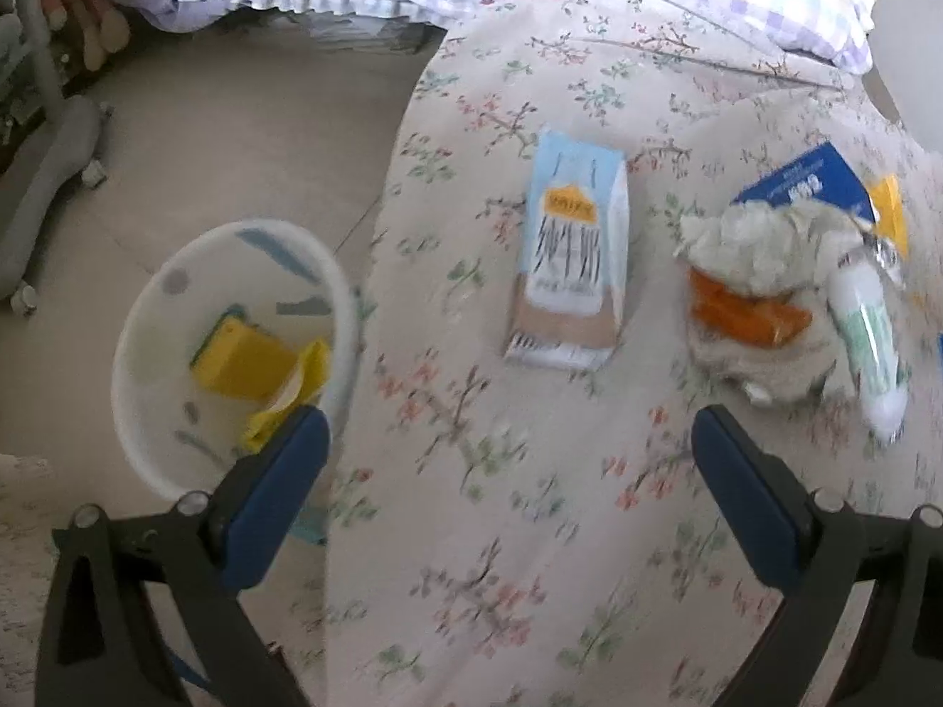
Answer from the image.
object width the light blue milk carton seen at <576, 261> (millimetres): 52
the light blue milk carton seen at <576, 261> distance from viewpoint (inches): 7.7
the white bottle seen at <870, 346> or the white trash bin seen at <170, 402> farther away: white trash bin
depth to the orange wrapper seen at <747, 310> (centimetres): 20.7
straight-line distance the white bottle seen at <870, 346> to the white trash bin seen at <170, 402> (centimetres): 46.1
